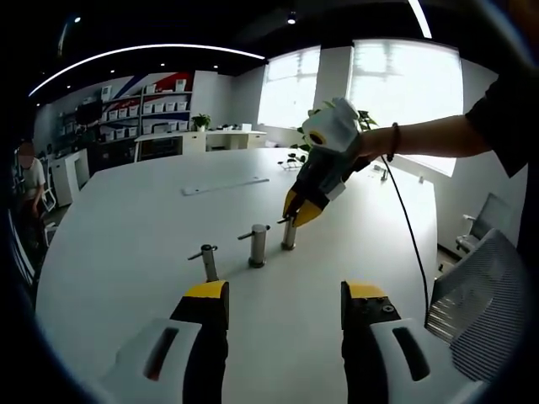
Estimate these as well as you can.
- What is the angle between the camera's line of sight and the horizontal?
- 25°
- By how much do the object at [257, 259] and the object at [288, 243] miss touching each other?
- 45 mm
